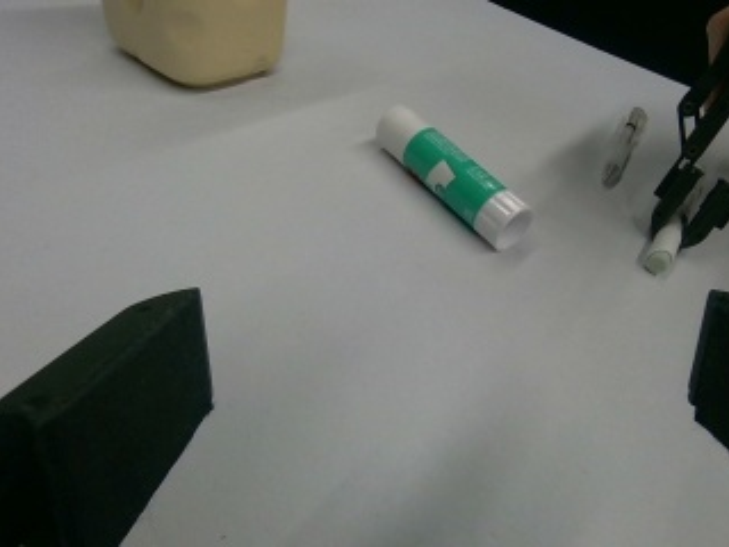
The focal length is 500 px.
- To push the beige cup aside, should the gripper travel along the right or left part of the frame? Format: JSON
- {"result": "left"}
- If the camera had to face the beige cup squarely, which way would it rotate, left or right? Format: JSON
- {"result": "left"}
